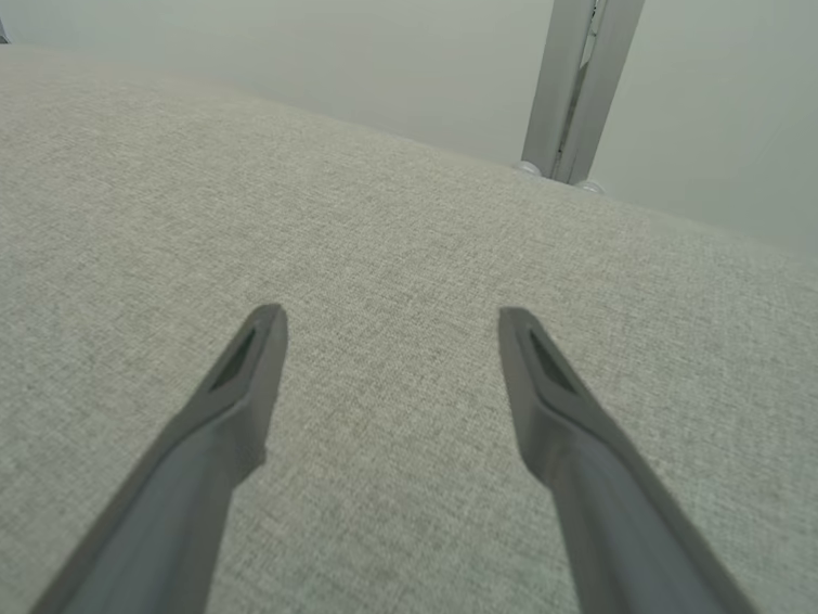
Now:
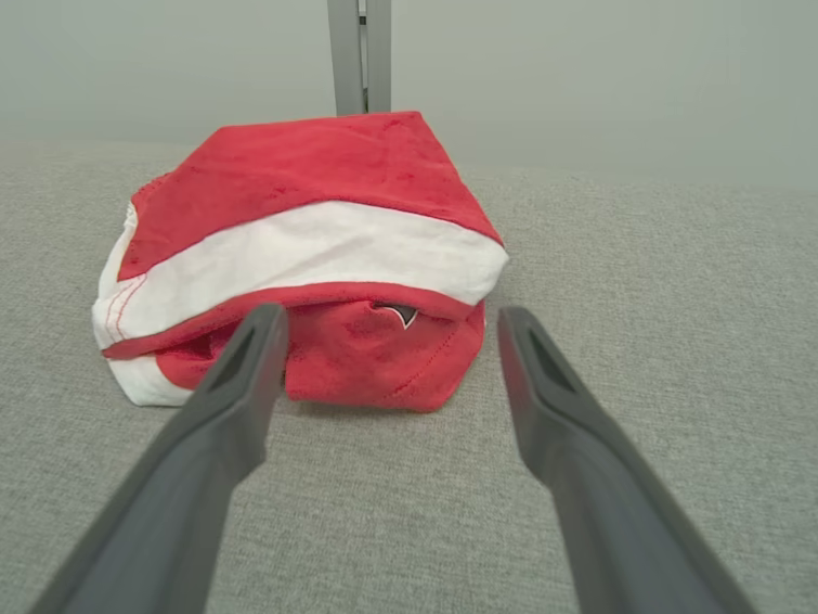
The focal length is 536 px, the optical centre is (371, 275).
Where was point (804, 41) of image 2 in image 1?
out of view
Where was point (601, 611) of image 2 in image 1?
on the gripper
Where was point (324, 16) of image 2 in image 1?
out of view
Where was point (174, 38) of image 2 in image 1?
out of view
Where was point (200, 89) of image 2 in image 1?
[372, 48]
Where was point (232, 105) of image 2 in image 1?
[404, 74]
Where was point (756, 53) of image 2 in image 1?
out of view
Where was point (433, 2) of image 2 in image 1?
out of view
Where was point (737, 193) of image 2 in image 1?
out of view
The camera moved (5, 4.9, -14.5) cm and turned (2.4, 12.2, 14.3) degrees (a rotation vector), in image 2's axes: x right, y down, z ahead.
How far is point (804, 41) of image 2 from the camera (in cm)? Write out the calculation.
Same point in image 1: out of view, so can't triangulate
Depth: about 56.5 cm
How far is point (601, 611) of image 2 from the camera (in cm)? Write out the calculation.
Same point in image 1: it moves with the camera, so can't triangulate
Depth: about 6.1 cm
